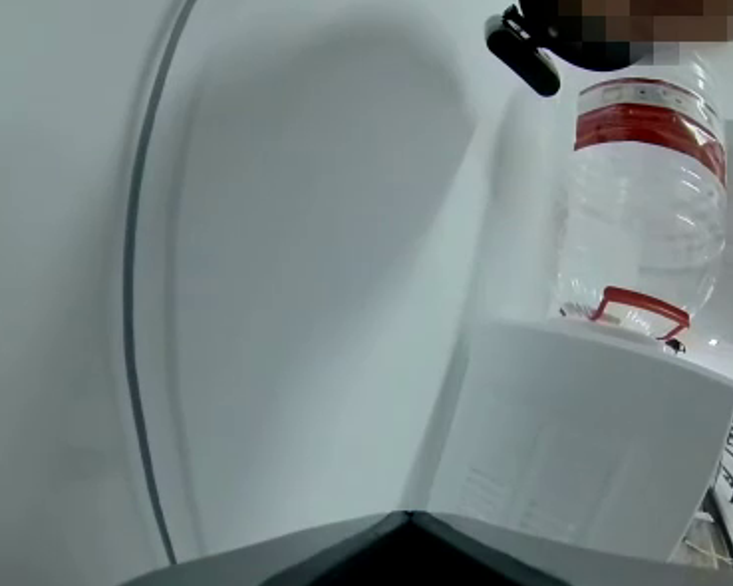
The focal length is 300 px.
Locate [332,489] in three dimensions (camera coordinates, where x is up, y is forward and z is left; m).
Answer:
(-0.177, 0.236, 0.036)

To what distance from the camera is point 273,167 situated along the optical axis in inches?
7.56

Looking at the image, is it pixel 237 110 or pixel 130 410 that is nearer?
pixel 130 410

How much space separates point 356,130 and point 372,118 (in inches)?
0.79

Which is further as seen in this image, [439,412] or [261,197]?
[439,412]

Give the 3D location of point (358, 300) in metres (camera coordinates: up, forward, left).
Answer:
(-0.006, 0.240, 0.006)

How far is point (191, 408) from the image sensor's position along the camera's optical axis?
0.554 feet

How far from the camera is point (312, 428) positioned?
0.729ft

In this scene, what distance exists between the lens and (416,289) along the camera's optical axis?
0.277 metres

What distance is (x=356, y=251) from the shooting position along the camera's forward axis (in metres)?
0.235

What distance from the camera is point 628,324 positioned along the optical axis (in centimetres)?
22.5

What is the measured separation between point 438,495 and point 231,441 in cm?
26.3

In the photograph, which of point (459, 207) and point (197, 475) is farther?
point (459, 207)

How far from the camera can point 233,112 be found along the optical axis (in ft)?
0.566

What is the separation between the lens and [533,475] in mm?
222

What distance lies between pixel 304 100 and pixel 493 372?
28.7 centimetres

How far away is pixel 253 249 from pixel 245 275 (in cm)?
1.7

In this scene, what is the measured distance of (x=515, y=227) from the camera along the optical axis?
37.0cm

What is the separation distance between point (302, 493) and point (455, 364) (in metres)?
0.214

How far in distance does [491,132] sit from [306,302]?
287 millimetres

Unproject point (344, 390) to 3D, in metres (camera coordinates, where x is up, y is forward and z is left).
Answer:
(-0.079, 0.239, 0.019)
